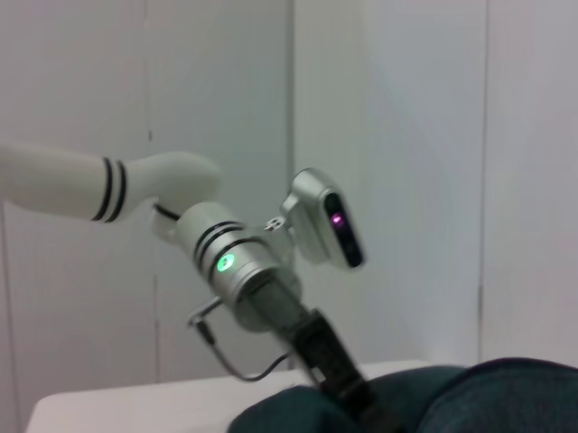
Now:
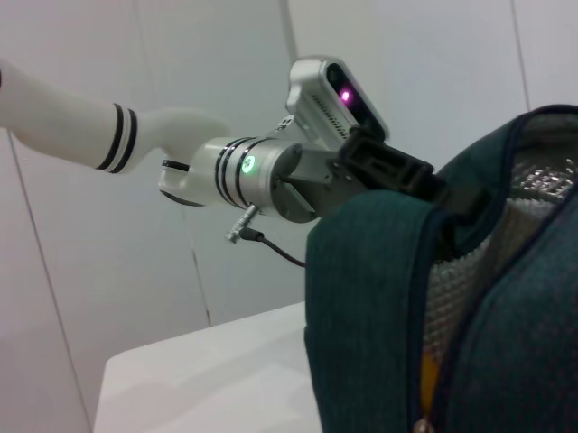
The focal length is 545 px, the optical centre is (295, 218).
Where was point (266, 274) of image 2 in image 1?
[221, 314]
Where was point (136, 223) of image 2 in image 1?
[104, 238]
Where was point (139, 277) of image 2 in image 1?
[95, 291]
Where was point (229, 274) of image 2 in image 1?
[185, 306]
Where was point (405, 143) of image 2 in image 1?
[372, 235]
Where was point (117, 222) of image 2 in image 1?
[86, 234]
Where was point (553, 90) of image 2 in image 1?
[504, 243]
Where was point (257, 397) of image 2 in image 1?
out of view
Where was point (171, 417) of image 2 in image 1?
out of view
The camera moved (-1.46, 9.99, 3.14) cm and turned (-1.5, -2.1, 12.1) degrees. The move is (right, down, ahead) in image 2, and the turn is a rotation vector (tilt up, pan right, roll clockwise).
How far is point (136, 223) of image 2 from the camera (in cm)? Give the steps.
In image 1: (104, 238)
Lens distortion: small
Without the rotation = (104, 238) rotated by (1.5, 2.1, -12.1) degrees = (133, 261)
Shift in y = 261 - 223 = 38 px
Pixels from centre = 261 - 218 = 43 px
Depth = (focal length × move down - pixels from centre × move ahead) / shift = (545 × 9.99 - 43 × 3.14) / 38 = (5444.55 - 135.02) / 38 = 5309.53 / 38 = 139.7 cm
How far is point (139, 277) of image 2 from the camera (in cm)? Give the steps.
In image 1: (95, 291)
Lens distortion: small
Without the rotation = (95, 291) rotated by (1.5, 2.1, -12.1) degrees = (136, 313)
Shift in y = 313 - 277 = 36 px
Pixels from centre = 313 - 218 = 95 px
Depth = (focal length × move down - pixels from centre × move ahead) / shift = (545 × 9.99 - 95 × 3.14) / 36 = (5444.55 - 298.3) / 36 = 5146.25 / 36 = 143.0 cm
